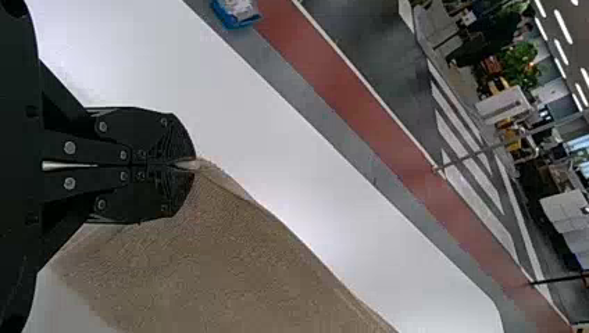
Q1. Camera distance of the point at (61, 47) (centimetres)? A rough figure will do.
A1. About 31 centimetres.

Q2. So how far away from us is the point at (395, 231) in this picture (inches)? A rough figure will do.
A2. About 24 inches.

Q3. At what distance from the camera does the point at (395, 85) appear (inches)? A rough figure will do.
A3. About 150 inches.

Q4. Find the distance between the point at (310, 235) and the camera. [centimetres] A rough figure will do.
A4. About 44 centimetres.

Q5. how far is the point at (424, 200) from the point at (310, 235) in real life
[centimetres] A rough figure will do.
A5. About 278 centimetres.

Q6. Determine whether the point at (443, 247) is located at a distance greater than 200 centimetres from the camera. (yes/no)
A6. Yes.

